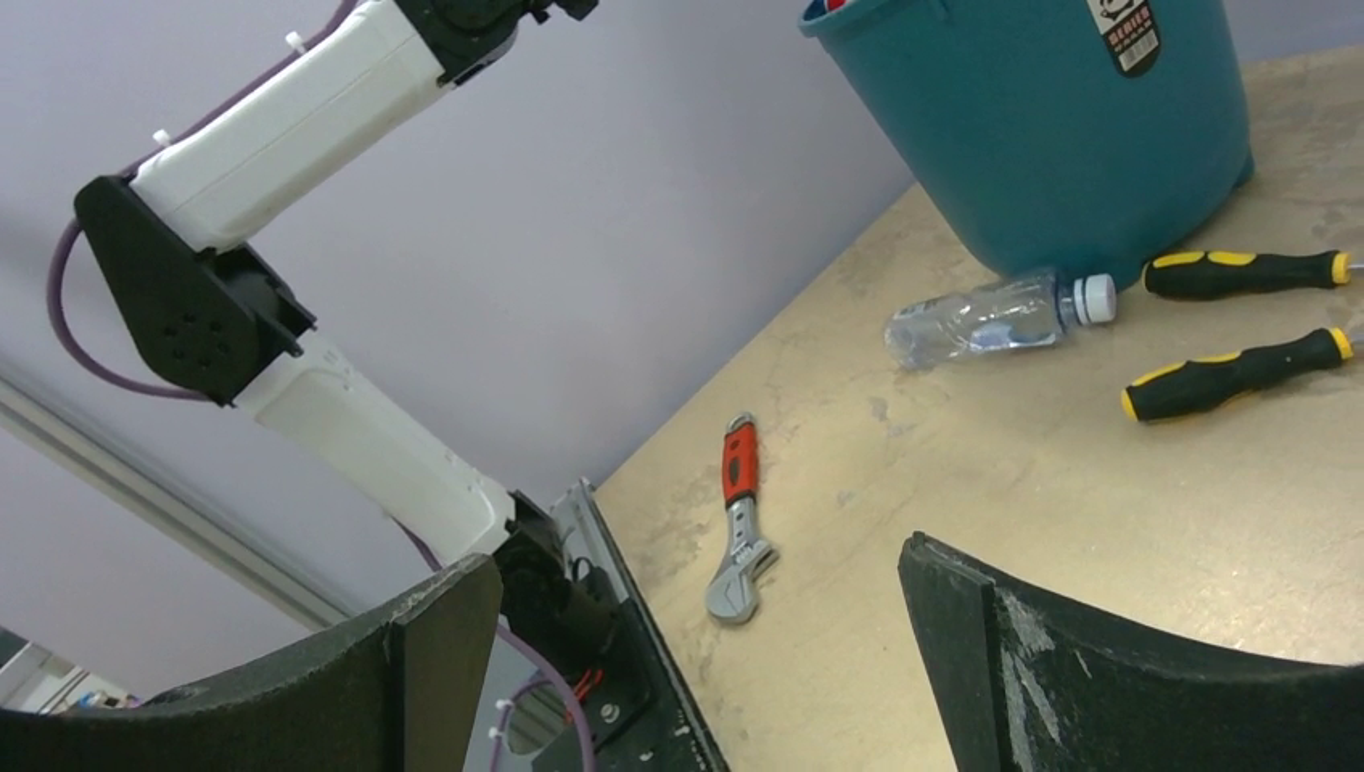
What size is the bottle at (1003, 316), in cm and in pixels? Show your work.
True size: about 16.7 cm
Edges: (885, 340), (1115, 294)
Size in the image = sqrt((1115 - 885)^2 + (340 - 294)^2) = 235 px
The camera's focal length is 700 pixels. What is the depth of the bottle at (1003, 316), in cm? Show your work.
Distance from the camera = focal length * true size / size in the image = 700 * 16.7 / 235 = 49.7 cm
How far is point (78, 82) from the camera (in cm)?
58.1
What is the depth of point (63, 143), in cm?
59.2
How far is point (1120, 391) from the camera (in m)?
0.429
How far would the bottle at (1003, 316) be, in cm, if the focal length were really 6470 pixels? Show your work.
Distance from the camera = focal length * true size / size in the image = 6470 * 16.7 / 235 = 459.8 cm
